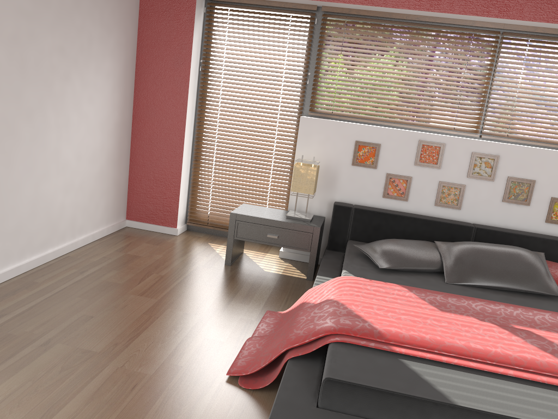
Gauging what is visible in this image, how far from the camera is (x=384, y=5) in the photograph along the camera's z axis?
12.2 feet

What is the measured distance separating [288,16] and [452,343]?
3.01 metres

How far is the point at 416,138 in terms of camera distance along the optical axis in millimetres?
3774

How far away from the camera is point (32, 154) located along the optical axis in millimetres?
3064

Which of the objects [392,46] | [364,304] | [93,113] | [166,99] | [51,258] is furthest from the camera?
[166,99]

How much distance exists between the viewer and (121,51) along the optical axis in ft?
12.9

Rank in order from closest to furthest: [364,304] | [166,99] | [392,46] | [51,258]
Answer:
[364,304] < [51,258] < [392,46] < [166,99]

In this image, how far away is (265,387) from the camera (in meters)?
2.23

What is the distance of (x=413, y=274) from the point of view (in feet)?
10.3

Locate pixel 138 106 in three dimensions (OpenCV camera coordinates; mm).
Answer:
(-1237, -902, 4244)

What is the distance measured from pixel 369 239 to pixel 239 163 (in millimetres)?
1370

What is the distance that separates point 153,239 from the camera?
418 cm

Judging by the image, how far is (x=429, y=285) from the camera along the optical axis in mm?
2970

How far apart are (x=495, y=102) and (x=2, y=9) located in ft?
11.4

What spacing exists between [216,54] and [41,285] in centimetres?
239

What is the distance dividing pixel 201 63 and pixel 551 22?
2.79m

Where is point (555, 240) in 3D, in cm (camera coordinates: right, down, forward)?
(203, 23, 355)

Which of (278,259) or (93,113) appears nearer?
(93,113)

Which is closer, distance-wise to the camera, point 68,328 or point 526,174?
point 68,328

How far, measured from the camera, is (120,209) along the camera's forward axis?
4.34 metres

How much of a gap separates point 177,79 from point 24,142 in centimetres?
152

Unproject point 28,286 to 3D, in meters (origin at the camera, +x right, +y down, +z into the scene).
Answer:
(-1.53, 0.47, 2.95)

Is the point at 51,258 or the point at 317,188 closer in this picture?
the point at 51,258
